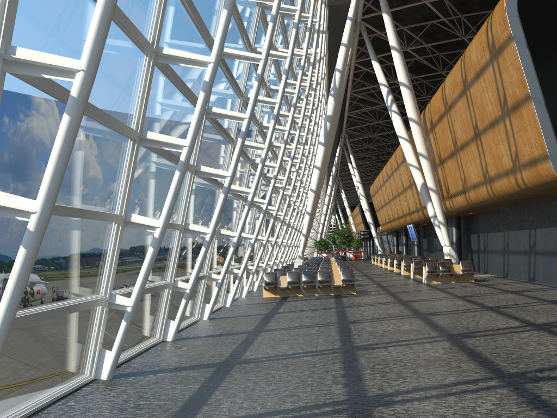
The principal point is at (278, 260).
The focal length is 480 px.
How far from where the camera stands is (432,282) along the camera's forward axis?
63.9ft

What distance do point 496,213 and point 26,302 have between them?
21217mm

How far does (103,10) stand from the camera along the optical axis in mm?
3570

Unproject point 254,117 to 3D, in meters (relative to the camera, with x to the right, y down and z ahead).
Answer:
(-0.66, -4.02, 13.45)

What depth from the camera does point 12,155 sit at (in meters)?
4.16

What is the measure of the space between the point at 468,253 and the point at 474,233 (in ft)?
5.09

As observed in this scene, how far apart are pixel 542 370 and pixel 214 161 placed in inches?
294

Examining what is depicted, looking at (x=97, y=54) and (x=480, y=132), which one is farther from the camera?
(x=480, y=132)

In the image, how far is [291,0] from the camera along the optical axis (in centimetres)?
1560

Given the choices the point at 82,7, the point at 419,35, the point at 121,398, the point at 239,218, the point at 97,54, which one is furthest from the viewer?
the point at 419,35

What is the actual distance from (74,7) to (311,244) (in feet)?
183

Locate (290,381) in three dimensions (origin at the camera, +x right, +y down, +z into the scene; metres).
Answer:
(0.15, 1.51, 5.99)

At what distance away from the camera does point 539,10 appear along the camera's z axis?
547 inches

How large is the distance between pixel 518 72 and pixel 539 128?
1597 mm

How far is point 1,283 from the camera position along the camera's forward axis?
4.38 metres

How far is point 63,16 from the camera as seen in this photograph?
4457 millimetres

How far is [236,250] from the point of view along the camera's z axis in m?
15.3

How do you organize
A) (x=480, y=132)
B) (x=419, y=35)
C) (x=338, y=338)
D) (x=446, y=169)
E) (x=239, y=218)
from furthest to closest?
(x=419, y=35) → (x=446, y=169) → (x=480, y=132) → (x=239, y=218) → (x=338, y=338)

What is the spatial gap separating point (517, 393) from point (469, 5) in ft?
115

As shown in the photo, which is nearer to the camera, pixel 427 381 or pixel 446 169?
pixel 427 381

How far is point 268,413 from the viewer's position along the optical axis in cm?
485

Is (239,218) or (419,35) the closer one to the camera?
(239,218)

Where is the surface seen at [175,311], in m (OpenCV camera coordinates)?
(-2.15, 1.06, 10.05)
